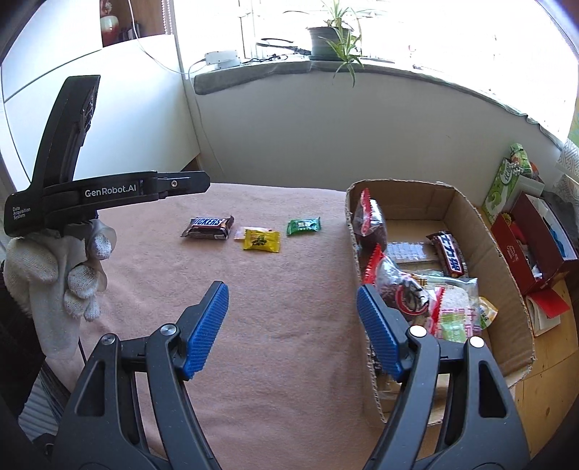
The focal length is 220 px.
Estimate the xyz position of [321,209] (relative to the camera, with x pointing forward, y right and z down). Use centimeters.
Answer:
(32.1, 4.5, -2.8)

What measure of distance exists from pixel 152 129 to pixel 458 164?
1025 millimetres

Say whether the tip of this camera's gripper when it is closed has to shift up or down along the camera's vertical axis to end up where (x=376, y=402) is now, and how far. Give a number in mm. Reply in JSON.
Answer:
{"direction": "down", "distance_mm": 70}

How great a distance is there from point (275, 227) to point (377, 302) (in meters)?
0.224

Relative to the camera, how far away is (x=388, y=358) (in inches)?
2.72

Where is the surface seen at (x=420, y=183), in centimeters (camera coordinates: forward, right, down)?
(25.3, 17.0, -5.8)

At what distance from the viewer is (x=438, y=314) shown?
0.470 feet

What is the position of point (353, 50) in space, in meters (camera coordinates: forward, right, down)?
(0.370, 0.140, -0.401)

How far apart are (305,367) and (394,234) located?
195mm

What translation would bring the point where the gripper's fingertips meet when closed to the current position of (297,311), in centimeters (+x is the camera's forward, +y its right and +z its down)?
(8.7, 0.5, 4.8)

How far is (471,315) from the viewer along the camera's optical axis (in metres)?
0.135

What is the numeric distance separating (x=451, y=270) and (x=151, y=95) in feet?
2.707

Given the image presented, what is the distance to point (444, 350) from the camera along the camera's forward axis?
62 mm

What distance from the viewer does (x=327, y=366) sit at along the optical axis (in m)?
0.171

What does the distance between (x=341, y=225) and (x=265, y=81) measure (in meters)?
0.547

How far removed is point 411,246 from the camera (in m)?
0.252

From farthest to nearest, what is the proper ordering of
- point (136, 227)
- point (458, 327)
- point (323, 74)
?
point (323, 74), point (136, 227), point (458, 327)

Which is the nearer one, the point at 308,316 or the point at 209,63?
the point at 308,316

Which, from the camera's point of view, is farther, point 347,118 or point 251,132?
point 251,132

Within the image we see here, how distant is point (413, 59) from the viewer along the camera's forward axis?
0.839 m

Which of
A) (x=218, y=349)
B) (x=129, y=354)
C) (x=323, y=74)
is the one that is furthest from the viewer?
(x=323, y=74)

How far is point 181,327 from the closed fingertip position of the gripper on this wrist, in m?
0.070

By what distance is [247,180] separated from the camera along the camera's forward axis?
85.9 cm

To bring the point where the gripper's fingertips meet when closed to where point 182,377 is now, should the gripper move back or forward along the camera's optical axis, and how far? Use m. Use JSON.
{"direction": "back", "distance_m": 0.072}

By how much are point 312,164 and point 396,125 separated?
315mm

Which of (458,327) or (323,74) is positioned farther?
(323,74)

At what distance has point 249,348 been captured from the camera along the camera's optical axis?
0.189 metres
